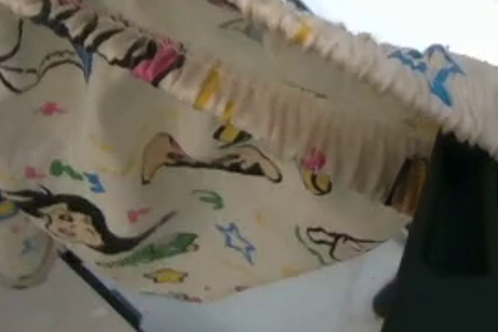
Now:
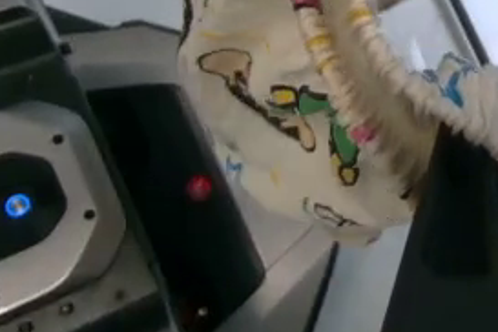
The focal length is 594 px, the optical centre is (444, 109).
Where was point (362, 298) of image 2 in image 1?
out of view
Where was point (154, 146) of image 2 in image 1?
out of view
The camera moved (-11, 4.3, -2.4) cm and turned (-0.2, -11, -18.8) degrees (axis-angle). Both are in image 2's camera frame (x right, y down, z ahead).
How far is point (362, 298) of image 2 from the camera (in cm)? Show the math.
In image 1: out of view, so can't triangulate
Depth by eye ~ 91.4 cm
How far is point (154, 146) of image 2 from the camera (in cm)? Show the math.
In image 1: out of view, so can't triangulate
Depth by eye ~ 66.0 cm
